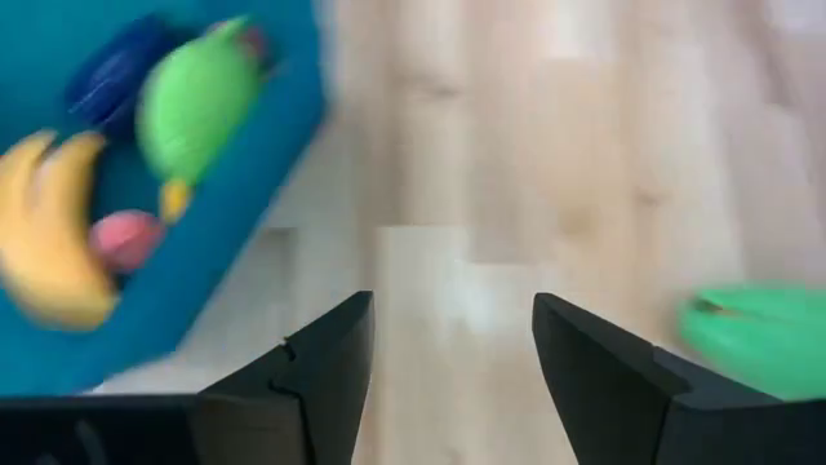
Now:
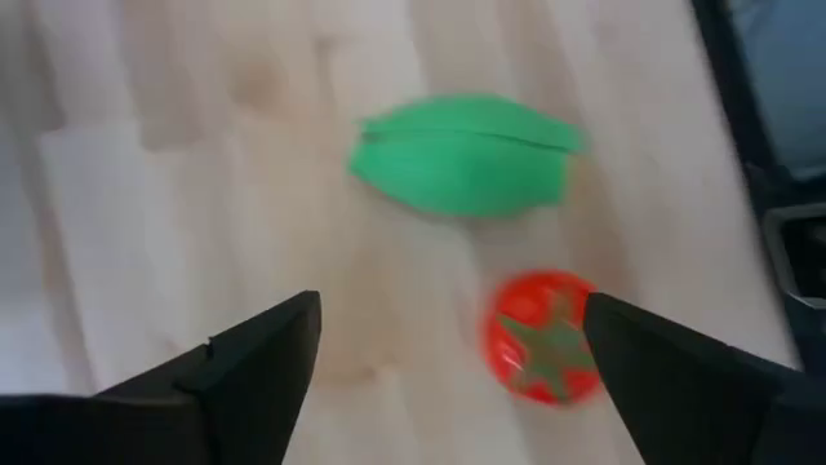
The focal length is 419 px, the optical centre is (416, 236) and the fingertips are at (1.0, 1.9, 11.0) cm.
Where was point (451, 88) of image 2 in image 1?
[770, 276]
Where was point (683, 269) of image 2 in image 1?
out of view
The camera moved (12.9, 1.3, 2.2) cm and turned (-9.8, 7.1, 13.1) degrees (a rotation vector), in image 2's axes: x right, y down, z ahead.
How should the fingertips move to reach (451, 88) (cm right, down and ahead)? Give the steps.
Match in image 1: (770, 276)
Lens distortion: small
With the camera's turn undone = (770, 276) rotated by (9.8, -7.1, -13.1) degrees = (685, 135)
Disparity in x = 685 - 451 = 234 px
Pixels from centre = 685 - 416 = 269 px
Depth = (focal length * move right - pixels from centre * move ahead) / disparity = (419 * 12.9 - 269 * 2.2) / 234 = (5405.1 - 591.8) / 234 = 4813.3 / 234 = 20.6 cm
Right of the camera = (x - centre x) * depth / focal length = (451 - 416) * 20.6 / 419 = 1.7 cm
Down from the camera = (y - centre y) * depth / focal length = (88 - 236) * 20.6 / 419 = -7.3 cm
Offset = (right, down, depth) - fingertips = (1.7, -7.3, 20.6) - (1.0, 1.9, 11.0) = (0.7, -9.2, 9.6) cm
Between the fingers? no
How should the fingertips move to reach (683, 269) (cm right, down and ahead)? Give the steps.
Match in image 1: out of view, so can't triangulate
Depth by eye ≈ 20.5 cm
Right of the camera = (x - centre x) * depth / focal length = (683 - 416) * 20.5 / 419 = 13.1 cm
Down from the camera = (y - centre y) * depth / focal length = (269 - 236) * 20.5 / 419 = 1.6 cm
Offset = (right, down, depth) - fingertips = (13.1, 1.6, 20.5) - (1.0, 1.9, 11.0) = (12.1, -0.3, 9.5) cm
Between the fingers? no
